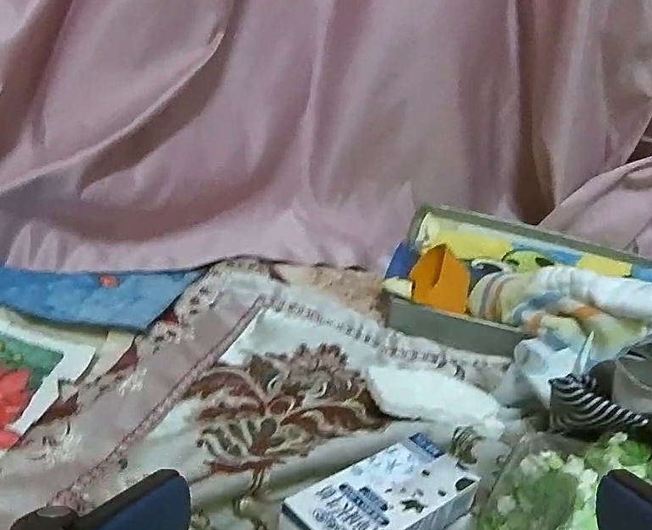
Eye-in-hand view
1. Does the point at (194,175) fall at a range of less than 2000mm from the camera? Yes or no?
Yes
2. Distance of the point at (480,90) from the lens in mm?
760mm
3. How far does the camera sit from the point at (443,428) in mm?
413mm
